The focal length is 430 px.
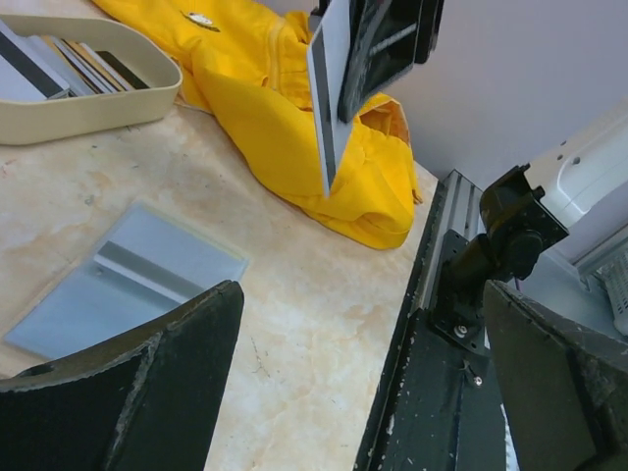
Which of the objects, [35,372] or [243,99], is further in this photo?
[243,99]

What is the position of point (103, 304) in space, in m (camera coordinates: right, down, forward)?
(-0.129, 0.043, 0.275)

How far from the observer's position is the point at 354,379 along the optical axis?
340mm

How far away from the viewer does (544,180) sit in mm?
386

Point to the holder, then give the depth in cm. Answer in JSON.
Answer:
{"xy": [133, 280], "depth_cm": 29.4}

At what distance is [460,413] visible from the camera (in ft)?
1.186

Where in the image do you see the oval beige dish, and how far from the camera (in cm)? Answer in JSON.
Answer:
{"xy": [84, 113], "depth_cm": 34.7}

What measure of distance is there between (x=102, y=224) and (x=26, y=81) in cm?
11.4

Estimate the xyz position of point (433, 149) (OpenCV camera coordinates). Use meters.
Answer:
(0.217, -0.156, 0.750)

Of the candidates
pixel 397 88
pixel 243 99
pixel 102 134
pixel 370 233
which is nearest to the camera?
pixel 102 134

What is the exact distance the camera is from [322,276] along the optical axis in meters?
0.401

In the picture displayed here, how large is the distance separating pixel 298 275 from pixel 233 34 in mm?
395

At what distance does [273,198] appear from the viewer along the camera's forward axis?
1.450 ft

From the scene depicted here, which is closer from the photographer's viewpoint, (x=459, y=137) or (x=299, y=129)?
(x=299, y=129)

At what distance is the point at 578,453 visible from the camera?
7.7 centimetres

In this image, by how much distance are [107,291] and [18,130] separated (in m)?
0.138

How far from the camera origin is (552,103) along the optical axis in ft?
2.107

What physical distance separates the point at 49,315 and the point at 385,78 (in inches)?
9.14

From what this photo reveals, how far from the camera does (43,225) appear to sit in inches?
11.87
